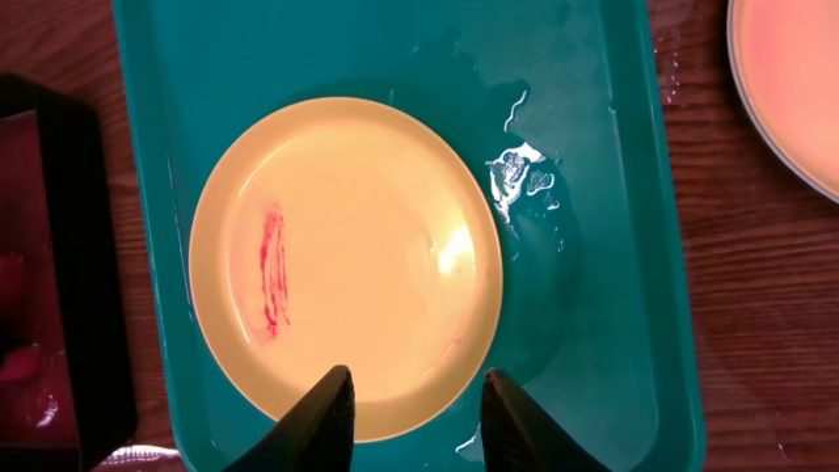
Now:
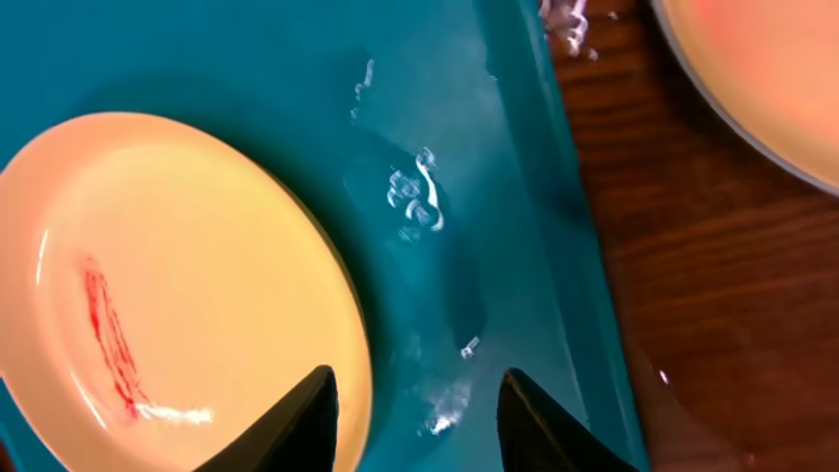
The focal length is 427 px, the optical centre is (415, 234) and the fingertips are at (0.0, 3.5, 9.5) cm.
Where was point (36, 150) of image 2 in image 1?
[275, 117]
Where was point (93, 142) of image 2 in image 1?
[315, 116]
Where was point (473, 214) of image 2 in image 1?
[586, 204]
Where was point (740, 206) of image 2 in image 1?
[779, 220]
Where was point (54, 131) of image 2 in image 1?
[295, 106]
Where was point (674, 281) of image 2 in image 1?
[727, 269]
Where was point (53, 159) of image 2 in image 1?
[282, 124]
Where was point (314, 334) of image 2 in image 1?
[433, 297]
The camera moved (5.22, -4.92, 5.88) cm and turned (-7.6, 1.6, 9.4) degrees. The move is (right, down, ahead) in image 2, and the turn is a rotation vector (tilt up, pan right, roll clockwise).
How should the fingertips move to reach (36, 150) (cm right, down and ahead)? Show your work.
In image 1: (275, 117)
Lens distortion: small
Corrected for the turn = (275, 117) rotated by (7.6, -1.6, -9.4) degrees = (232, 79)
Disparity in x = 232 - 36 = 196 px
Pixels from centre = 232 - 415 = -183 px
Depth = (focal length * move right - pixels from centre * move ahead) / disparity = (427 * 5.22 - (-183) * 5.88) / 196 = (2228.94 - (-1076.04)) / 196 = 3304.98 / 196 = 16.9 cm
Right of the camera ~ -15.2 cm
Down from the camera ~ -3.4 cm
From the fingertips = (right, down, depth) - fingertips = (-15.2, -3.4, 16.9) - (0.0, 3.5, 9.5) = (-15.2, -6.9, 7.4) cm
Between the fingers? no
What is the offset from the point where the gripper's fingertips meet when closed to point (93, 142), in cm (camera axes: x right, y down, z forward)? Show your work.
In image 1: (315, 116)
Lens distortion: small
Corrected for the turn = (315, 116) rotated by (7.6, -1.6, -9.4) degrees = (274, 72)
Disparity in x = 274 - 93 = 181 px
Pixels from centre = 274 - 415 = -141 px
Depth = (focal length * move right - pixels from centre * move ahead) / disparity = (427 * 5.22 - (-141) * 5.88) / 181 = (2228.94 - (-829.08)) / 181 = 3058.02 / 181 = 16.9 cm
Right of the camera ~ -12.9 cm
Down from the camera ~ -3.7 cm
From the fingertips = (right, down, depth) - fingertips = (-12.9, -3.7, 16.9) - (0.0, 3.5, 9.5) = (-12.9, -7.2, 7.4) cm
Between the fingers? no
